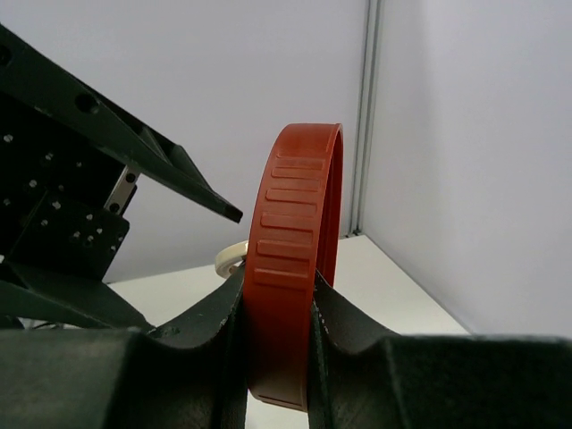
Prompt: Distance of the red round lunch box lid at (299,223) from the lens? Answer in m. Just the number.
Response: 0.096

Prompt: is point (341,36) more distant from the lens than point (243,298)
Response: Yes

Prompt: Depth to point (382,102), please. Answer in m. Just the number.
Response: 0.799

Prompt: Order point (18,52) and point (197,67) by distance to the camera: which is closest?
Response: point (18,52)

